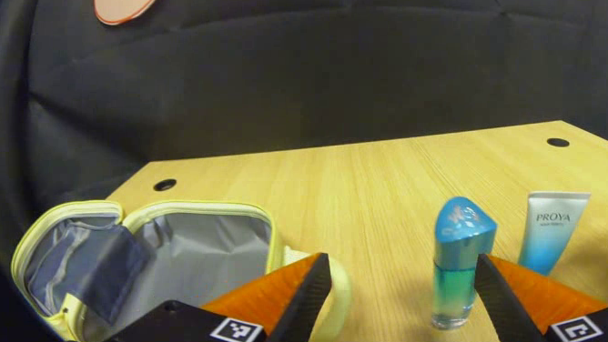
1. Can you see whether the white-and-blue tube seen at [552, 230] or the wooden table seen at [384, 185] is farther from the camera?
The wooden table
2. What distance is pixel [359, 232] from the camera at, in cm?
38.0 cm
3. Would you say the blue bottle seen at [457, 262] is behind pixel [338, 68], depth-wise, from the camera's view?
No
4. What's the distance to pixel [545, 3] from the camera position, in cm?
37.8 cm
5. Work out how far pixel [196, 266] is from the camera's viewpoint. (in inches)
13.6 in
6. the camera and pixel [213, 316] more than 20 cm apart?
No
